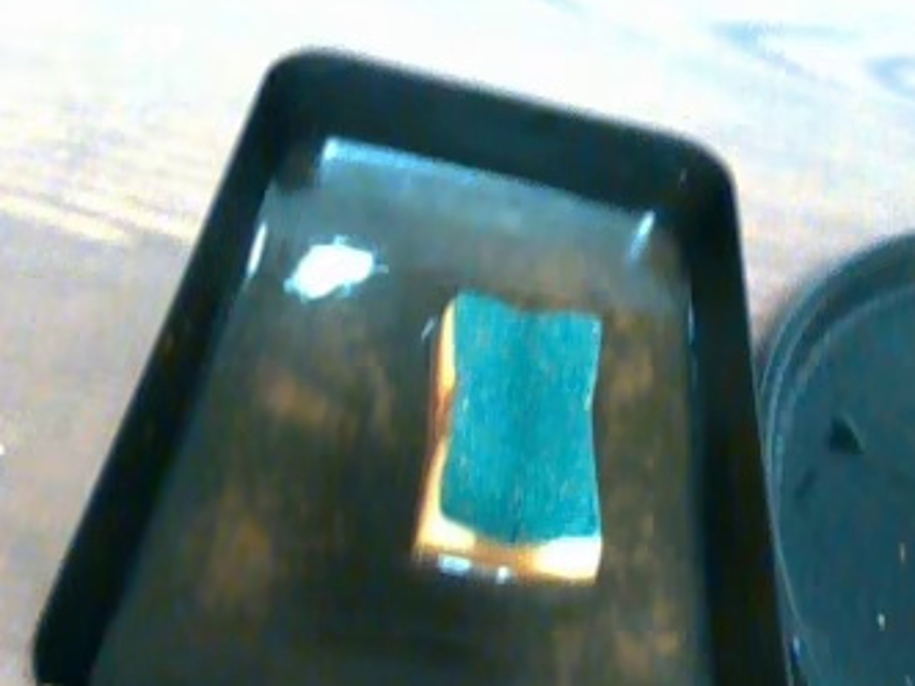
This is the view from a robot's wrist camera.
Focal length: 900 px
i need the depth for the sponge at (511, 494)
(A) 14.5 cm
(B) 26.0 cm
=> (B) 26.0 cm
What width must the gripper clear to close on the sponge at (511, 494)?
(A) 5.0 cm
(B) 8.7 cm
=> (A) 5.0 cm
